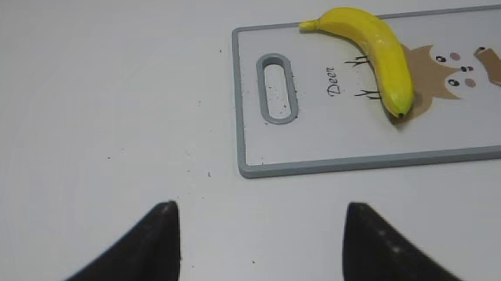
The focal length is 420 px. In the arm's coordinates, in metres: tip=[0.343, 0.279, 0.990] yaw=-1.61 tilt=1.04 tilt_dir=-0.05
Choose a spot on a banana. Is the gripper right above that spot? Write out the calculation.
Banana: at (351, 23)
Going straight down, the gripper lands: below the image
Error right in the image ≈ 0.112 m
Error up in the image ≈ 0.354 m
Image right, in the arm's axes = (cos(yaw), sin(yaw)) = (cos(-1.61), sin(-1.61)) = (-0.039, -0.999)
Image up, in the arm's axes = (-sin(yaw), cos(yaw)) = (0.999, -0.039)
Move = error right * image right + error up * image up = 0.112 * (-0.039, -0.999) + 0.354 * (0.999, -0.039) = (0.349, -0.126) m
New position = tip + move = (0.343, 0.279) + (0.349, -0.126) = (0.692, 0.153) m
Distance to move = sqrt(0.349^2 + (-0.126)^2) = 0.371 m
Lined up (within 0.02 m)? 0.371 >= 0.02, so no
